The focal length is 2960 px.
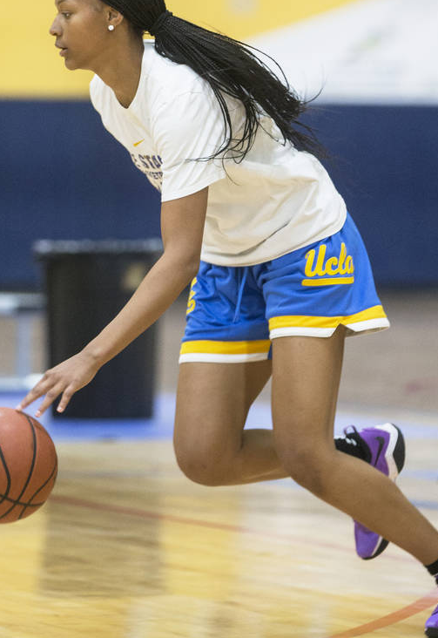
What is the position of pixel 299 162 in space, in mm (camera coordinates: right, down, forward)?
(211, -406, 7692)

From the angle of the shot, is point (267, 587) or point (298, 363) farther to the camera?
point (267, 587)

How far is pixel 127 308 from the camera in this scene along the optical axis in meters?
6.95

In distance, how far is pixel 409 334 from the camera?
25.7 meters

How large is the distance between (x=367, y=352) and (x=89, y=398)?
7455 mm

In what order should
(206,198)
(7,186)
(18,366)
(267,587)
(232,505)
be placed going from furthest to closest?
(7,186) > (18,366) > (232,505) > (267,587) > (206,198)

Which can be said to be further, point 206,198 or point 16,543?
point 16,543

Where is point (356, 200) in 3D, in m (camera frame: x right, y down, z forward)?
(1.44, -1.24, 31.02)

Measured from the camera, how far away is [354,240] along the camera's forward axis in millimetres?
7854

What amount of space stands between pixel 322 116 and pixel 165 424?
12351mm

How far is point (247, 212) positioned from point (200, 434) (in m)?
0.61

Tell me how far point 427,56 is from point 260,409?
18.2m

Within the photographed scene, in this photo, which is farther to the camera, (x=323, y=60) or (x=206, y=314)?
(x=323, y=60)

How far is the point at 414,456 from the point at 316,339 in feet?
21.2

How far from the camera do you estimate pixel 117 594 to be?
8617 millimetres

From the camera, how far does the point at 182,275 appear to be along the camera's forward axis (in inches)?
275

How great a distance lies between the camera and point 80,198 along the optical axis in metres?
30.6

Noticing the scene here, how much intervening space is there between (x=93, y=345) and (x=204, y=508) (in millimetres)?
4548

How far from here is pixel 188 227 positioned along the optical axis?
700 cm

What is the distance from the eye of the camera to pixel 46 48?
107ft

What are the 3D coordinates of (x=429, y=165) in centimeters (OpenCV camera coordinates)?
(228, -166, 3197)

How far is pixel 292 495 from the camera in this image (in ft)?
39.3

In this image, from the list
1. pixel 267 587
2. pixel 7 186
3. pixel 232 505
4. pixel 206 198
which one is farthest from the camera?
pixel 7 186
